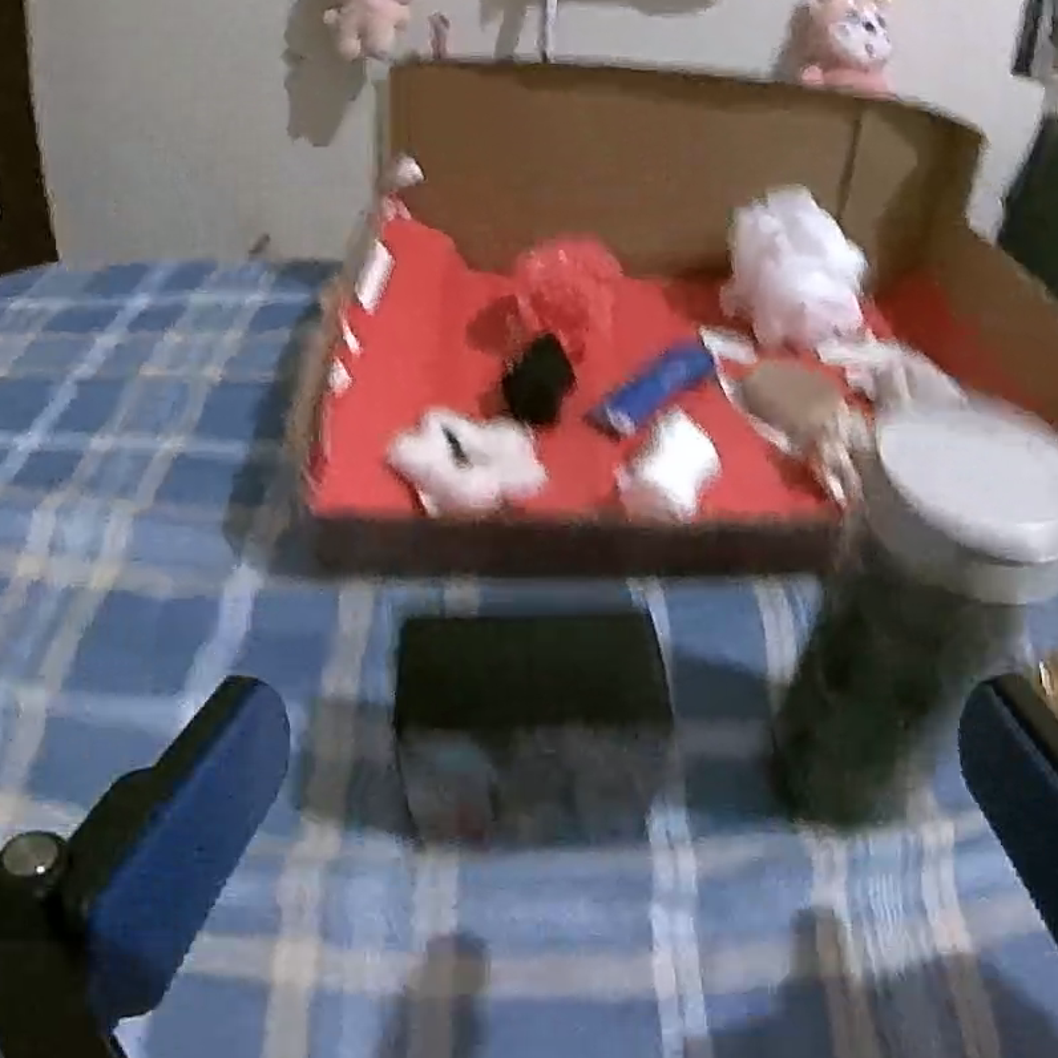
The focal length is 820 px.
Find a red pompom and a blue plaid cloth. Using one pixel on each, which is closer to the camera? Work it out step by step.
Red pompom: pixel (564, 279), depth ≈ 40.4 cm
Blue plaid cloth: pixel (740, 1029), depth ≈ 17.7 cm
Compare the depths: 17.7 < 40.4
Closer: blue plaid cloth
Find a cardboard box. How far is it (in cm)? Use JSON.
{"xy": [645, 160], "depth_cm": 46.6}
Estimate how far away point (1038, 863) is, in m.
0.080
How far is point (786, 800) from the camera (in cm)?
23.8
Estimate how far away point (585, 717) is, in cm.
18.6
